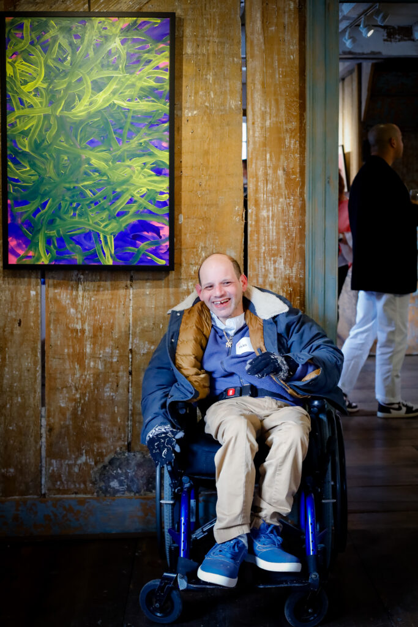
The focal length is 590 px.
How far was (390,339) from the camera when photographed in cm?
373

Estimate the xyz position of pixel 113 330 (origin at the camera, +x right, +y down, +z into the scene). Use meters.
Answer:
(-0.38, 0.07, 2.35)

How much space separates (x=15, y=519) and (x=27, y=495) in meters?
0.10

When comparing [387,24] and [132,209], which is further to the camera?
[387,24]

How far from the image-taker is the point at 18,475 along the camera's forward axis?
7.82 ft

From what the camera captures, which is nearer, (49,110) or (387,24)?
(49,110)

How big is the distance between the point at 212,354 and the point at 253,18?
1.31 m

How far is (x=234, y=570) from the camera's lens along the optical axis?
1.69 m

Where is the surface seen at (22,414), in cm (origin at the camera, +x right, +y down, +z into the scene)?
(-75, 41, 236)

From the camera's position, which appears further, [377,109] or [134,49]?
[377,109]

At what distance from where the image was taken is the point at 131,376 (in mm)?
2367

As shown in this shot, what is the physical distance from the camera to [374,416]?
3951mm

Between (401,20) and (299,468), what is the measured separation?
416cm

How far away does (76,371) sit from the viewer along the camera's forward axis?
2.36 meters

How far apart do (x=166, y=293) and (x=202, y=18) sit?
3.50ft

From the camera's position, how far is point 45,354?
2.35 m

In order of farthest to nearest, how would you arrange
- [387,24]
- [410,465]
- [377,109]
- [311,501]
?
[377,109], [387,24], [410,465], [311,501]

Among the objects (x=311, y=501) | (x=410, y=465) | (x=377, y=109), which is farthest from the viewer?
(x=377, y=109)

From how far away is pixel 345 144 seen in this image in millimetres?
5812

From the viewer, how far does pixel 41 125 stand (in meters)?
2.22

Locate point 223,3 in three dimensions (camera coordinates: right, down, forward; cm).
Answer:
(6, -119, 225)

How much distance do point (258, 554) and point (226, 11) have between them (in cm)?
194

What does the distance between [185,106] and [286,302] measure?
2.82 ft
